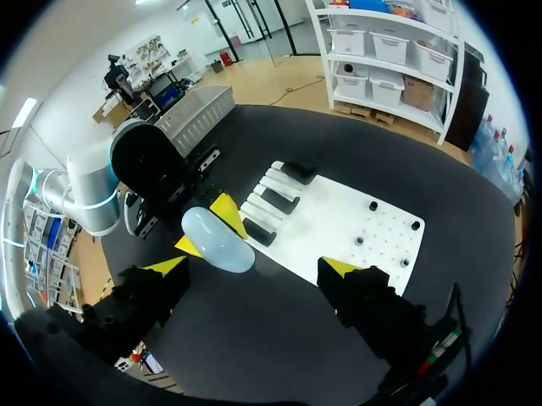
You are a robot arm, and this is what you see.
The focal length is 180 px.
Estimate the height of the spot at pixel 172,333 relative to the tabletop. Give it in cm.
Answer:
The spot at pixel 172,333 is 0.0 centimetres above the tabletop.
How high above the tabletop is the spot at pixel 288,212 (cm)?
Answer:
Relative to the tabletop, the height of the spot at pixel 288,212 is 1.6 centimetres.
